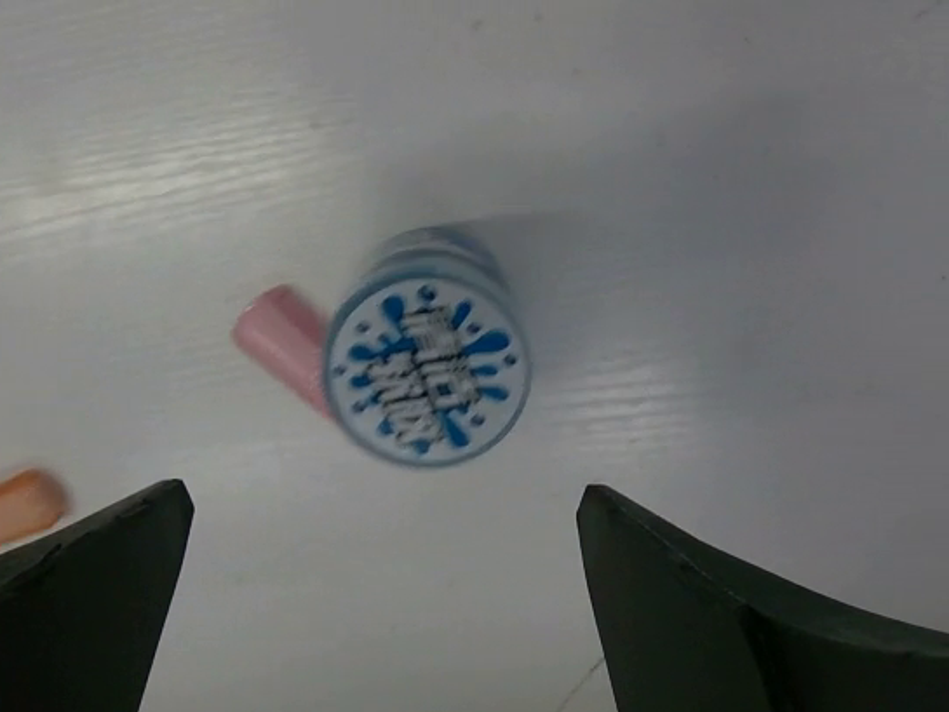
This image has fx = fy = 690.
Question: Question for the scene: gripper goes 140 millimeters ahead in its facing direction — is the roll still beyond it?
Answer: No

Question: Find the left/right offset of the roll relative to the tips of the gripper. Tell me briefly.
Answer: The off-center distance of the roll from the gripper centerline is 12 millimeters right.

